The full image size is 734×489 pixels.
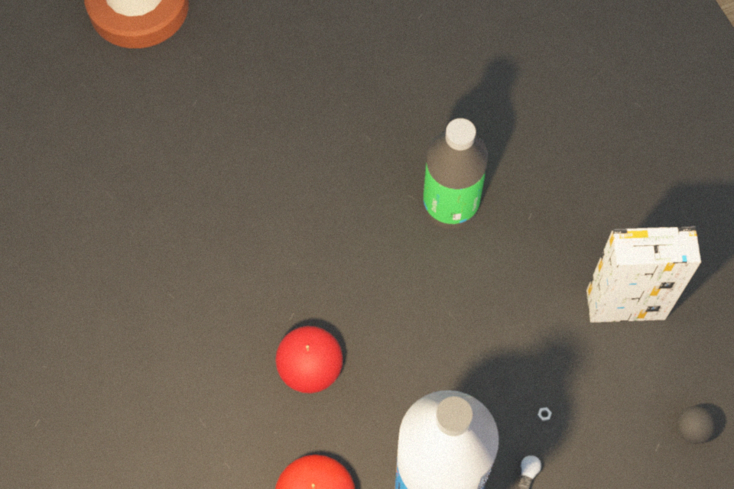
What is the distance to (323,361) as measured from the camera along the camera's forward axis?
1.346 metres

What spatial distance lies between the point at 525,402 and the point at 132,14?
25.73 inches

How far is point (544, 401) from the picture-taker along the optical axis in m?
1.392

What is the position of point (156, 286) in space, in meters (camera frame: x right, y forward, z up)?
(-0.237, 1.446, -0.047)

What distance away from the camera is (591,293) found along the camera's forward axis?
1415 millimetres

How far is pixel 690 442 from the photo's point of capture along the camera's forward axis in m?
1.354

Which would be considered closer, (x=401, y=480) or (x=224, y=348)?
(x=401, y=480)

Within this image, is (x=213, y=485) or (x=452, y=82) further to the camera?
(x=452, y=82)

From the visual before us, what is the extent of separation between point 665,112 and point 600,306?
0.950 ft

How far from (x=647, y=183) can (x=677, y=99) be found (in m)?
0.120

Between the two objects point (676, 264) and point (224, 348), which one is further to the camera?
point (224, 348)

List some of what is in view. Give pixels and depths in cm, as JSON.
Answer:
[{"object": "box", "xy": [642, 273], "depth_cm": 129.8}]

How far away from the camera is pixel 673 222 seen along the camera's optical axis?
1.475m

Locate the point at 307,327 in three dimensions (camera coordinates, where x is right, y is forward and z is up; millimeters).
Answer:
(-63, 1369, -88)

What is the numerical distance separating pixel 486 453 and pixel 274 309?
394mm

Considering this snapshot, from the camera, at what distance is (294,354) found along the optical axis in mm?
1346

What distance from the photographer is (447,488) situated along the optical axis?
1125mm

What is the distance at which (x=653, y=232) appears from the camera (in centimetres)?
128.5
